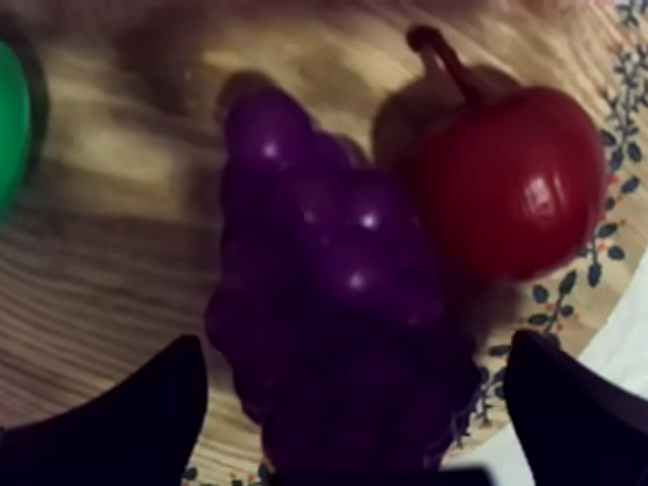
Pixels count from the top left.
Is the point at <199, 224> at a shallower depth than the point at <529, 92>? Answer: No.
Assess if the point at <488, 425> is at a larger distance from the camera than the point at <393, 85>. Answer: Yes.
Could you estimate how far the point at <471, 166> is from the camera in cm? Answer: ~9.9 centimeters.
